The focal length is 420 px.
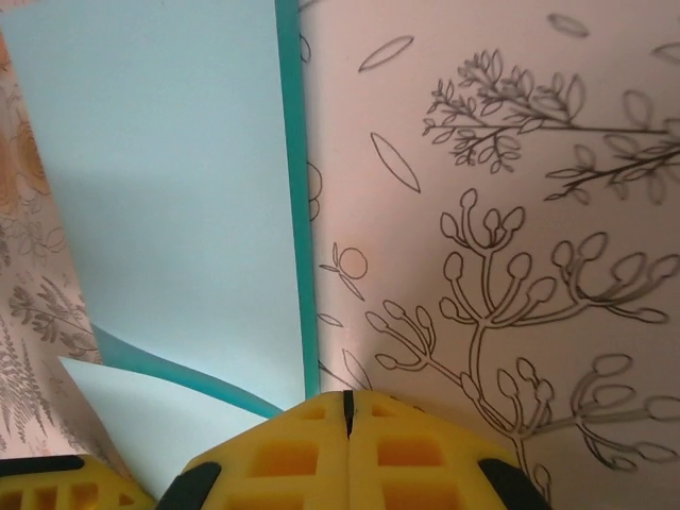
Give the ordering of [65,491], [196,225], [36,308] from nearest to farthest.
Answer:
1. [196,225]
2. [65,491]
3. [36,308]

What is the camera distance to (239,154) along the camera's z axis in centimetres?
9.5

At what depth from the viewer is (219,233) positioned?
104 millimetres

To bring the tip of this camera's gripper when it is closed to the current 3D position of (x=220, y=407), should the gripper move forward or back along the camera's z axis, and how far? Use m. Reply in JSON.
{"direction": "forward", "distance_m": 0.032}

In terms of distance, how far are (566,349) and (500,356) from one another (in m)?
0.01

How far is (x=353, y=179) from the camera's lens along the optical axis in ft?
0.27

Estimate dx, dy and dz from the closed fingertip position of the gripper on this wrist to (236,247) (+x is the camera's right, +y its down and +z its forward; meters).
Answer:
(-0.028, -0.037, 0.010)

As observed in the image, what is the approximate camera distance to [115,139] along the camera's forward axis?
0.390 ft

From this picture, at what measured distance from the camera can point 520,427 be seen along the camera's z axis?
0.08 metres

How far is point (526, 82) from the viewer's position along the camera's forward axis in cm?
6.2

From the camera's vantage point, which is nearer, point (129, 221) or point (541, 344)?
point (541, 344)

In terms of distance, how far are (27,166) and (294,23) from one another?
0.439 ft

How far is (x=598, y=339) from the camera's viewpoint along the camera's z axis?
0.216 ft

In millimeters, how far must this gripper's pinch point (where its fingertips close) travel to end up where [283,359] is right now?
22

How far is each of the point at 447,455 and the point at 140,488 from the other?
165 mm

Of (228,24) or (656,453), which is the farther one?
(228,24)

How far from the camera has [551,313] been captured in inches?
2.71

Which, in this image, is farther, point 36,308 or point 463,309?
point 36,308

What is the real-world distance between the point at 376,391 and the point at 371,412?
0.01 meters

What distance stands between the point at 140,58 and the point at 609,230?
0.365 ft

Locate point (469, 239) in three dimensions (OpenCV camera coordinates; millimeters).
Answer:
(22, -3, 73)

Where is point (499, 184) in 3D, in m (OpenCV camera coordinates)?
(0.026, -0.012, 0.068)

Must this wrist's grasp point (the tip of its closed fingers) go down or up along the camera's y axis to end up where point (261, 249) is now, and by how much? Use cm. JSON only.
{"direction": "up", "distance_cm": 3.7}

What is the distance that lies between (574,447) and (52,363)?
0.710 ft

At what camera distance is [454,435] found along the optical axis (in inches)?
2.74

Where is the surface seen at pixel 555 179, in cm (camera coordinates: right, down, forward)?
(3.2, -1.2, 6.3)

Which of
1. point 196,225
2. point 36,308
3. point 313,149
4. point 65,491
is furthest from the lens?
point 36,308
